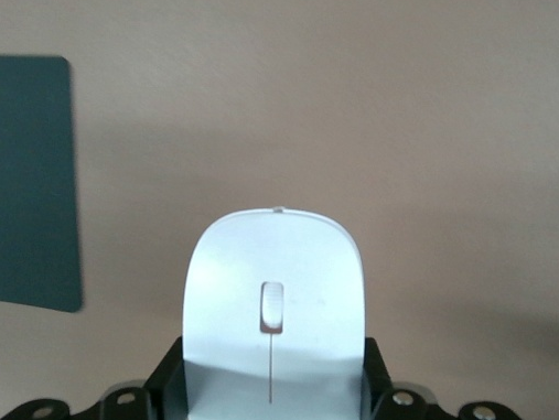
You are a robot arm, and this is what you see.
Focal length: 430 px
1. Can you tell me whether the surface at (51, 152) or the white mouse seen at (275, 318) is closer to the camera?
I'd say the white mouse seen at (275, 318).
